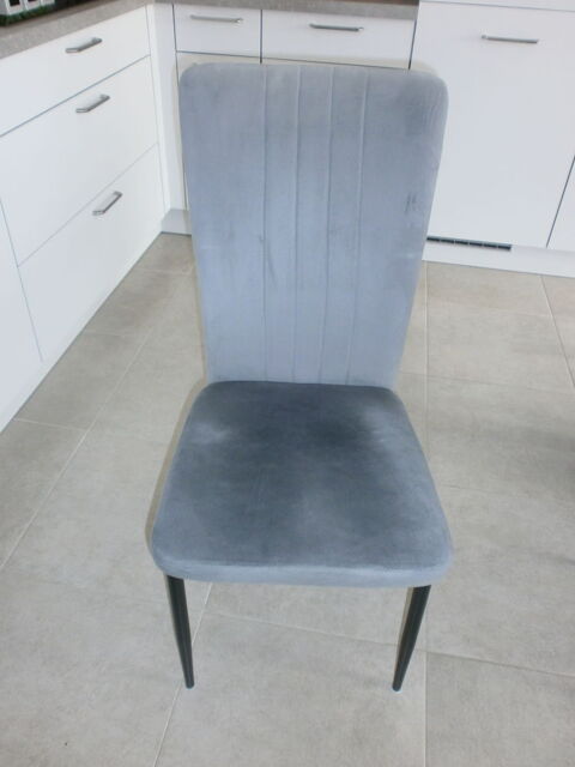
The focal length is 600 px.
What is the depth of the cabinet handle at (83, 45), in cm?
157.4
